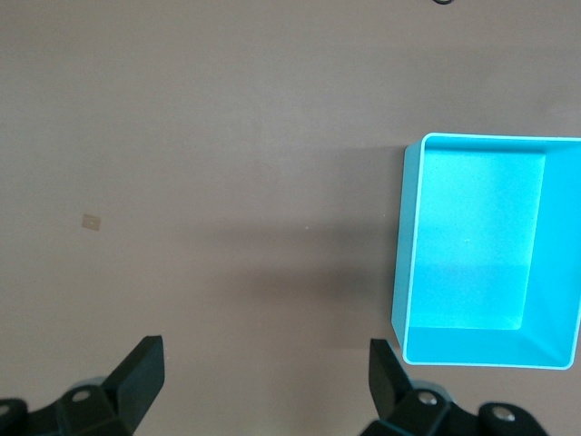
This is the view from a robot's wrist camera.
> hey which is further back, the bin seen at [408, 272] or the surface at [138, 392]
The bin seen at [408, 272].
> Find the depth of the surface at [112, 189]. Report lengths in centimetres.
About 56.2 centimetres.
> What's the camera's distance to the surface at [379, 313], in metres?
About 0.586 metres.
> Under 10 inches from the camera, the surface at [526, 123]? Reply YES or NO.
NO.
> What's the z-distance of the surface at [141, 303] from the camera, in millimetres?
About 590 millimetres.
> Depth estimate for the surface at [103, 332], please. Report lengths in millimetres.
About 598 millimetres.
